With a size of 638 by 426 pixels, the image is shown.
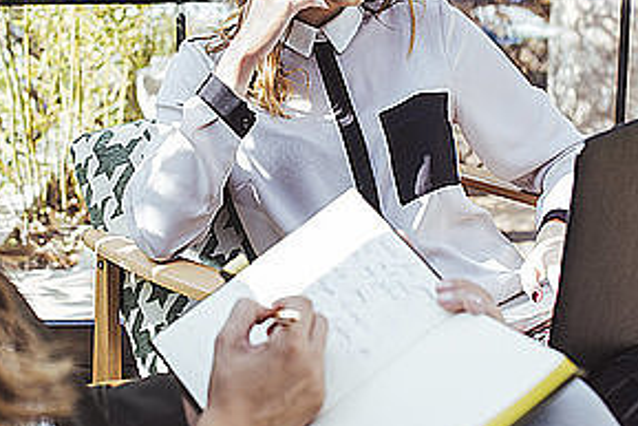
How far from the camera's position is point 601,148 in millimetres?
1213

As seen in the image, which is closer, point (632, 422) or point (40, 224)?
point (632, 422)

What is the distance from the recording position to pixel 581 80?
2.63 metres

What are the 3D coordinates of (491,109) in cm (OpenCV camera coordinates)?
(30, -18, 192)

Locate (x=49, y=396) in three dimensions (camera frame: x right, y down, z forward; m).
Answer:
(-0.23, 0.16, 0.93)

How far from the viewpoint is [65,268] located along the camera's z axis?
2.61 meters

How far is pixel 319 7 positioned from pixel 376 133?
0.23 metres

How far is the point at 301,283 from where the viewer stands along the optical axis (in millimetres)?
1212

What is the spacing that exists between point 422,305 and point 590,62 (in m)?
1.57

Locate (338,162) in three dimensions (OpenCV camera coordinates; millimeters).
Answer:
(32, -83, 1784)

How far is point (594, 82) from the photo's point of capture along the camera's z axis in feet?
8.63

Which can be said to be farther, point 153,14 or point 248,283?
point 153,14

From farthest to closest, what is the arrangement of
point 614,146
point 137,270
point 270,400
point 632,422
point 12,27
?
1. point 12,27
2. point 137,270
3. point 632,422
4. point 614,146
5. point 270,400

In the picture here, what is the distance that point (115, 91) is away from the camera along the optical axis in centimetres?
249

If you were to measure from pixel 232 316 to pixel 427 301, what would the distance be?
0.75ft

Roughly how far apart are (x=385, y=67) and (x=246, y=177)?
0.30 m

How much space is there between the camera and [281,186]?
1792 millimetres

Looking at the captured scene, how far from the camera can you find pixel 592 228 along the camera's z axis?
1.26m

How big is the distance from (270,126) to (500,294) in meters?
0.45

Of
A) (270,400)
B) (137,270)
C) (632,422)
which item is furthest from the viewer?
(137,270)

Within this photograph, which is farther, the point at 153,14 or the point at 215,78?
the point at 153,14

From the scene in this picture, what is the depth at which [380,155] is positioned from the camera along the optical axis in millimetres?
1797

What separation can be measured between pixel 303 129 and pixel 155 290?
379mm
